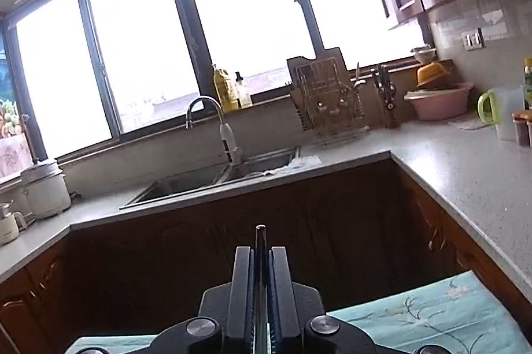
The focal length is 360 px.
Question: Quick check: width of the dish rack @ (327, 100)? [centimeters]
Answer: 28.8

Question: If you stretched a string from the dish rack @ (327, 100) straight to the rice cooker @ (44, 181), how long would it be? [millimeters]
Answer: 1562

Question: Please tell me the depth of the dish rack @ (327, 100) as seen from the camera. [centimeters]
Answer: 157.0

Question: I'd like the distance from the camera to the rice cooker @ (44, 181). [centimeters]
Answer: 175.0

